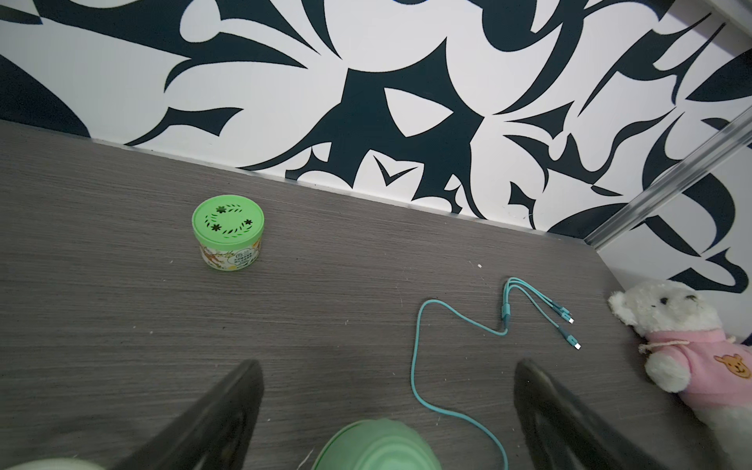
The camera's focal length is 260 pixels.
By how much should the gripper move forward to bring its tips level with the small green jar at (228, 217)?
[A] 7.7 in
[B] 12.4 in
[C] 4.8 in
[D] 3.0 in
=> [A] 7.7 in
Do we move right or left to line up with the small green jar at (228, 217)?
[A] left
[B] right
=> [A] left
